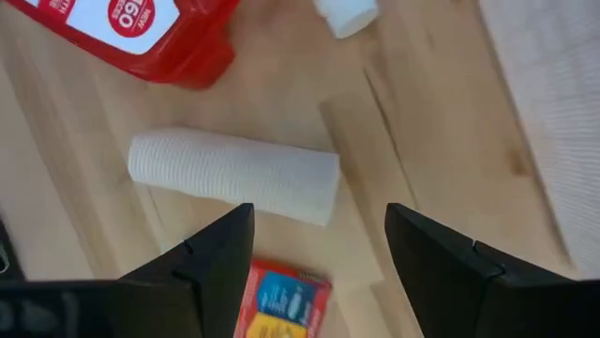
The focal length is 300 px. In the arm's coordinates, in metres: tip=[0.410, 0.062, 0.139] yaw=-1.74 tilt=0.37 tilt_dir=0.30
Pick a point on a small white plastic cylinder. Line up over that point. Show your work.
Small white plastic cylinder: pixel (349, 14)
Where the gripper would land: (338, 195)
Error right in the picture ≈ 0.005 m
Error up in the picture ≈ 0.126 m
Picture right, in the arm's axes = (cos(yaw), sin(yaw)) = (cos(-1.74), sin(-1.74)) = (-0.168, -0.986)
Picture up, in the arm's axes = (-sin(yaw), cos(yaw)) = (0.986, -0.168)
Move = error right × picture right + error up × picture up = 0.005 × (-0.168, -0.986) + 0.126 × (0.986, -0.168) = (0.123, -0.026) m
New position = tip + move = (0.410, 0.062) + (0.123, -0.026) = (0.533, 0.036) m
Distance to move = √(0.123² + (-0.026)²) = 0.126 m
Lined up before moving (within 0.02 m)? 0.126 ≥ 0.02, so no
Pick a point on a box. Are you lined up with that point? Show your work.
Box: pixel (286, 295)
Where the gripper would land: (338, 195)
Error right in the picture ≈ -0.037 m
Error up in the picture ≈ -0.074 m
Picture right, in the arm's axes = (cos(yaw), sin(yaw)) = (cos(-1.74), sin(-1.74)) = (-0.168, -0.986)
Picture up, in the arm's axes = (-sin(yaw), cos(yaw)) = (0.986, -0.168)
Move = error right × picture right + error up × picture up = -0.037 × (-0.168, -0.986) + (-0.074) × (0.986, -0.168) = (-0.067, 0.049) m
New position = tip + move = (0.410, 0.062) + (-0.067, 0.049) = (0.343, 0.111) m
Distance to move = √((-0.067)² + 0.049²) = 0.083 m
Lined up (within 0.02 m)? 0.083 ≥ 0.02, so no
